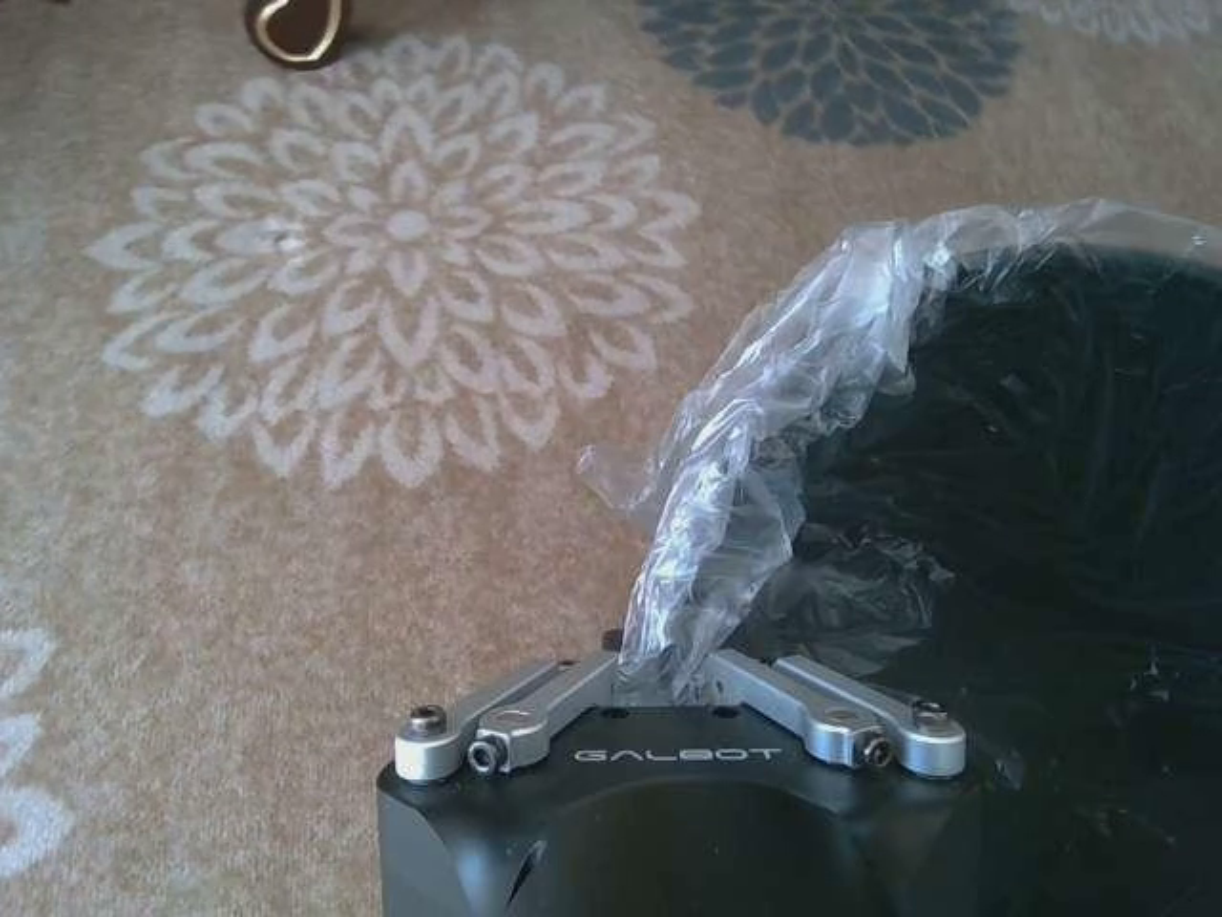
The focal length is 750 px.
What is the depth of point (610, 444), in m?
0.512
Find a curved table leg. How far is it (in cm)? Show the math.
Pixel: (298, 33)
Edges: (249, 34), (344, 34)
Apparent size = 344 - 249 = 95 px
Physical size ≈ 7.7 cm
Distance = focal length · physical size / apparent size = 750 · 7.7 / 95 = 60.8 cm
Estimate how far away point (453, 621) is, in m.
0.453
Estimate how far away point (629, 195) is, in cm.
61.0
